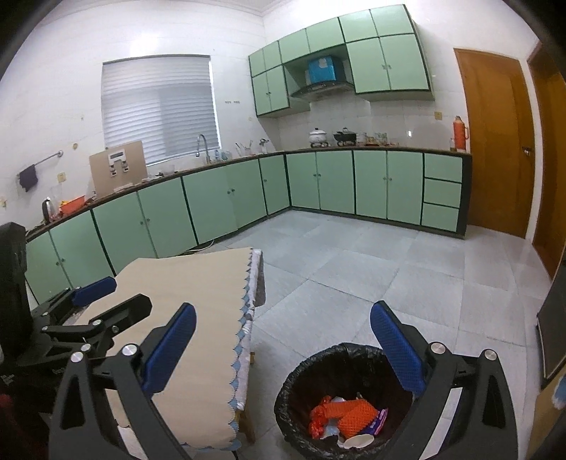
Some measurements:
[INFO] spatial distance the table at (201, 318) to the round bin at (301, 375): 29 cm
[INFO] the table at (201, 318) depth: 43 cm
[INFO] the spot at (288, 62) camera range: 207 cm
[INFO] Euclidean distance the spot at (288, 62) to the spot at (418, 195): 223 cm
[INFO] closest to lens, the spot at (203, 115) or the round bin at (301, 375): the round bin at (301, 375)
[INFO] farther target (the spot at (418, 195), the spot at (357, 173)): the spot at (357, 173)
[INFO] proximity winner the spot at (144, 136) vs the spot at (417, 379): the spot at (417, 379)
